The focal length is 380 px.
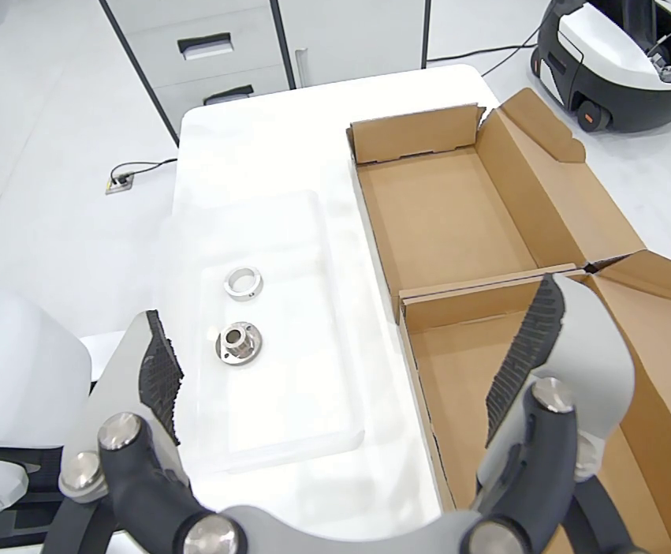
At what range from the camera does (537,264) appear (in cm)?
48.7

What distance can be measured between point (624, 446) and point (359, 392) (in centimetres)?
28.3

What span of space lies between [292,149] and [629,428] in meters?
0.617

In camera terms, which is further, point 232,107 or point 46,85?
point 46,85

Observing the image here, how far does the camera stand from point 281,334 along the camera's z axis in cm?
47.6

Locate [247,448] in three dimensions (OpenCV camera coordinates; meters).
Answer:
(-0.098, 0.184, 0.407)

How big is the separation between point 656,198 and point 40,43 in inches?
143.59

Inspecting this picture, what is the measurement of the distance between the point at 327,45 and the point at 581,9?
1.293 meters

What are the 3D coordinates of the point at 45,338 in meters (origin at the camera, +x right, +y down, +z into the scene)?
(-0.343, 0.073, 0.457)

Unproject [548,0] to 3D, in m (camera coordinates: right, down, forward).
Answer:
(1.315, -1.735, 2.263)

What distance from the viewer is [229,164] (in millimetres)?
668

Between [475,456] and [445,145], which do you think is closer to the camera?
[475,456]

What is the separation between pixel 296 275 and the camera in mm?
523

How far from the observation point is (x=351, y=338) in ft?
1.516

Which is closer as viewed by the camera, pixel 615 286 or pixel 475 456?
pixel 475 456

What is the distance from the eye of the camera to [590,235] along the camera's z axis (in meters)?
0.463

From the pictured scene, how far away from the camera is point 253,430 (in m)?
0.417

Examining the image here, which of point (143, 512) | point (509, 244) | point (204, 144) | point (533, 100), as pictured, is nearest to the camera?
point (143, 512)

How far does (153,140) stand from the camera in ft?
6.050

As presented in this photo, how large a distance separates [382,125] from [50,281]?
1447 mm

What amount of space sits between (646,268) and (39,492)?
0.802 metres

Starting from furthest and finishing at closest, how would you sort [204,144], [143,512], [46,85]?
[46,85] → [204,144] → [143,512]

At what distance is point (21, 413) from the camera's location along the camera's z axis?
1.333 ft
